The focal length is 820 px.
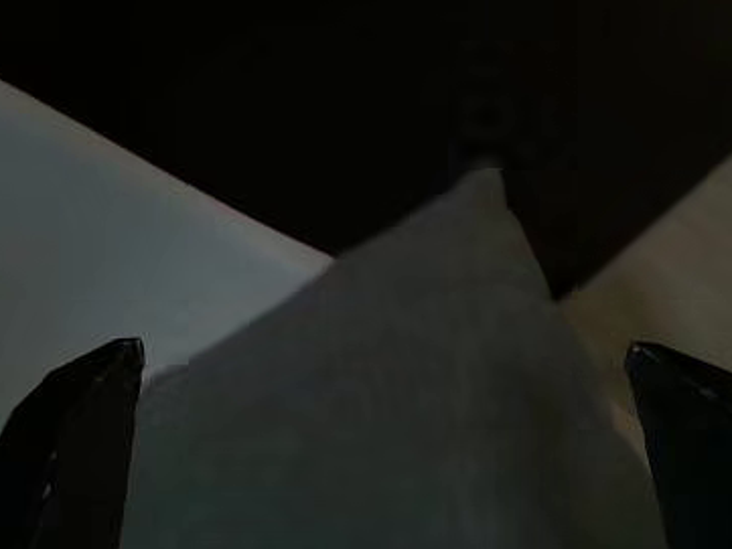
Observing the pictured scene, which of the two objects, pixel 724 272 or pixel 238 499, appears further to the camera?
pixel 724 272

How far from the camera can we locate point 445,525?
0.952 feet

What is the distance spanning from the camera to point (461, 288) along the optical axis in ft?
1.157

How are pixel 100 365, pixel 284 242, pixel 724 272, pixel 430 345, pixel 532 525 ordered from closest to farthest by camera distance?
1. pixel 100 365
2. pixel 532 525
3. pixel 430 345
4. pixel 284 242
5. pixel 724 272

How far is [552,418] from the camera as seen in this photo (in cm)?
30.5

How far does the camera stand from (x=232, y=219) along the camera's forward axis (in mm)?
480

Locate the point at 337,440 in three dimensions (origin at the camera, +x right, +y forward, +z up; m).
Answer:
(-0.011, 0.323, -0.064)

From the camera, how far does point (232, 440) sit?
1.139ft

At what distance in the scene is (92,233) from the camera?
0.451m

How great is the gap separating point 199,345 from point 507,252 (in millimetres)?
202

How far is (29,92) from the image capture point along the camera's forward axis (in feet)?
1.424

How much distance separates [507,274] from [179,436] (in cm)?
16.0

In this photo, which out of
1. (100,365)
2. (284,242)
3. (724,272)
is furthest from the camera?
(724,272)

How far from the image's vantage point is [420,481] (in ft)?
0.987

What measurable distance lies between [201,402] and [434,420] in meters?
0.116

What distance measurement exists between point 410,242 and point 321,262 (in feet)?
0.345

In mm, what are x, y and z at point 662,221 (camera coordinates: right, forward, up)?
(332, 953, 60)

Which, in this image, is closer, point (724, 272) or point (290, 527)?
point (290, 527)

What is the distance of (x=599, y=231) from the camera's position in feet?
2.917

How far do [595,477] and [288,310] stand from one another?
15.6cm

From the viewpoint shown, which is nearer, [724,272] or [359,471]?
[359,471]

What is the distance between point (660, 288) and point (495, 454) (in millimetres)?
673

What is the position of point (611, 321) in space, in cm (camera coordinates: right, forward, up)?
(26.4, 91.4, -5.0)
